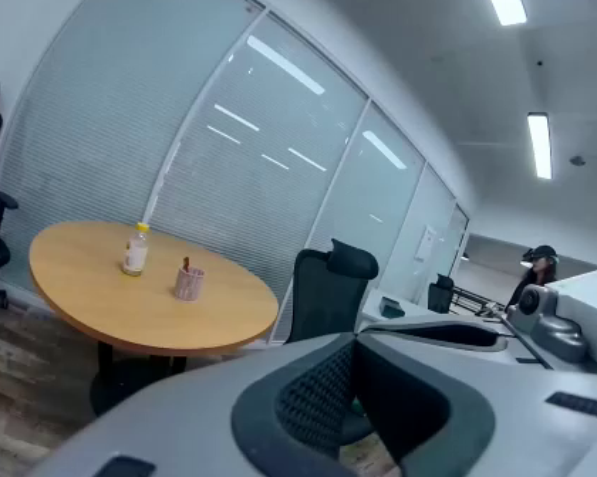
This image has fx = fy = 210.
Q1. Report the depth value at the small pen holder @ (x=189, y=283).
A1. 71.8 centimeters.

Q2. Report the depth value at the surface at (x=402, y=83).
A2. 179.6 centimeters.

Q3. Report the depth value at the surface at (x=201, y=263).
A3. 114.8 centimeters.

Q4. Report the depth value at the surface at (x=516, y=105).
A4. 151.7 centimeters.

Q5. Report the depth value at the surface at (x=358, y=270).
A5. 109.7 centimeters.

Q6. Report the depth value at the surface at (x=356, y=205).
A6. 195.8 centimeters.

